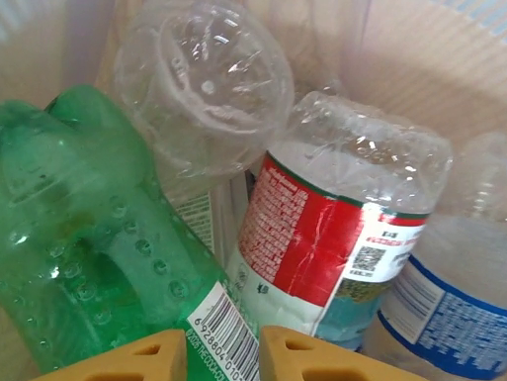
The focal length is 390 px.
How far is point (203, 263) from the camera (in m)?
0.104
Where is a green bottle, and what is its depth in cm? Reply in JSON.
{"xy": [51, 216], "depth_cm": 9.1}
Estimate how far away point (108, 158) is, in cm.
9.8
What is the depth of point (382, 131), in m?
0.130
